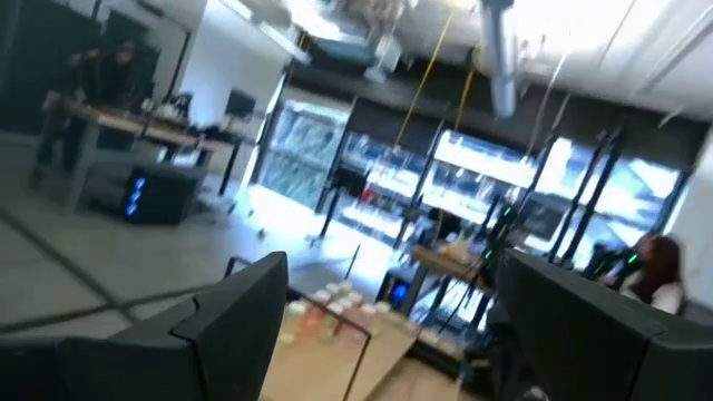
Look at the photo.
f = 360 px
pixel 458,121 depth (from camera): 3.44 meters
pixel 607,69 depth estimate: 2.68 meters
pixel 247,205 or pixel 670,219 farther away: Pixel 247,205
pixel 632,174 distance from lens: 3.01 meters
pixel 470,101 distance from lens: 3.43 meters
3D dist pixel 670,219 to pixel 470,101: 1.88 meters
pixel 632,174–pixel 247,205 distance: 3.52 meters
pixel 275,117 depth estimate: 3.82 meters
